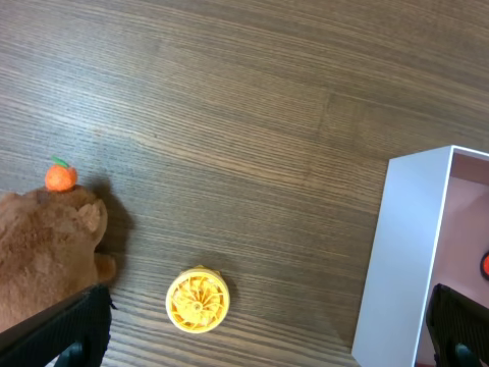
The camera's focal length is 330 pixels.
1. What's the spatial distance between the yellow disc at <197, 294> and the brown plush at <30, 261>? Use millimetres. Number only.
118
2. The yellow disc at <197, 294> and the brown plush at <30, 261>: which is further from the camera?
yellow disc
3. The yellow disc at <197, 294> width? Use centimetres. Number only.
5.2
